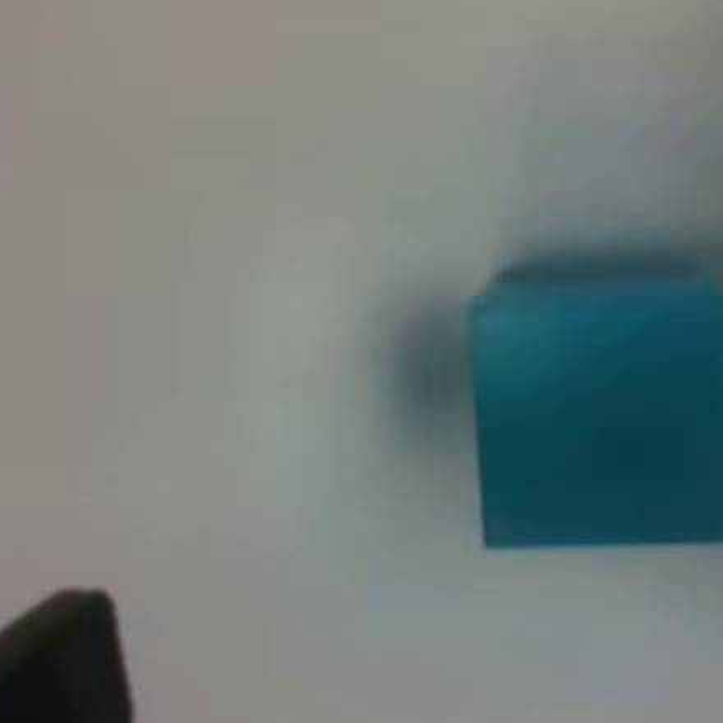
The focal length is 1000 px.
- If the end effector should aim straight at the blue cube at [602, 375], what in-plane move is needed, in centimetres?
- right 1.7 cm, up 1.3 cm
